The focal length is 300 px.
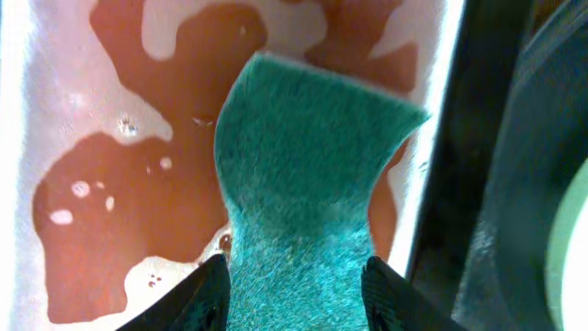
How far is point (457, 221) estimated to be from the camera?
11.2cm

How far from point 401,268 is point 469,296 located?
0.043 metres

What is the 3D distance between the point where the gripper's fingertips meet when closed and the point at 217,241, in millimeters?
46

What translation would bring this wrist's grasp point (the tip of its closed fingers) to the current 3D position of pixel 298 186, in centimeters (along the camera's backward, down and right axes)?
(-2.0, -2.6, 0.2)

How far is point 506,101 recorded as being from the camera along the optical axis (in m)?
0.101

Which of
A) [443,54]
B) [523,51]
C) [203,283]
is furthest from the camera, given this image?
[443,54]

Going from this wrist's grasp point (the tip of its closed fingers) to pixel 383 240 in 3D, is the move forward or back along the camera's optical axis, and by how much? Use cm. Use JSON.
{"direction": "forward", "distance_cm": 3.6}

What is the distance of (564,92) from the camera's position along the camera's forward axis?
0.432 feet

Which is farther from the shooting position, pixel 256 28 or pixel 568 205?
pixel 568 205

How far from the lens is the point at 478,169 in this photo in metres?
0.107

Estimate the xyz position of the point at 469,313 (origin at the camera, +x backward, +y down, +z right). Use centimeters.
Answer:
(-14.6, 7.3, 8.6)

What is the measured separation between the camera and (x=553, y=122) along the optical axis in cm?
13.4

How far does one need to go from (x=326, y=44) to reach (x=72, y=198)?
0.120 meters

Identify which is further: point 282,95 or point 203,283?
point 282,95

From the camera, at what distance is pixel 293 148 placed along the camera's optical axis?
0.374 ft

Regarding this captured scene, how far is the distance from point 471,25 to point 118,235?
0.166 metres

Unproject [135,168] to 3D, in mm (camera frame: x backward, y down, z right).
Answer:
(-120, 1, -65)

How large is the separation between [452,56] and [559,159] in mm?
75

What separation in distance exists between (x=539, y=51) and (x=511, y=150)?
0.043 metres

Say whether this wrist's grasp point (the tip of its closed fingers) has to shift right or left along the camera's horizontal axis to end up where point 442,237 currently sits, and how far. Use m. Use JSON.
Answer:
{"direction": "right", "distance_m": 0.059}

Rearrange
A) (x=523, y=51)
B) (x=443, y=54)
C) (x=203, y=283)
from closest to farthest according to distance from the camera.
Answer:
(x=203, y=283) < (x=523, y=51) < (x=443, y=54)

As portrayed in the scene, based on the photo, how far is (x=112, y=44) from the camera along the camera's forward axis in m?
0.112

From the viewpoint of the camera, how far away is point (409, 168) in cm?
12.7

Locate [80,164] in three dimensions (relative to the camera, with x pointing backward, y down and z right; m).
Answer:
(-0.118, -0.001, -0.086)

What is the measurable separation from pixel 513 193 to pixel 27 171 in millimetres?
209

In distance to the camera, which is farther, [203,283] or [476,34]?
[476,34]

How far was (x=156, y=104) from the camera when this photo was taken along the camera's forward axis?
11.7 centimetres
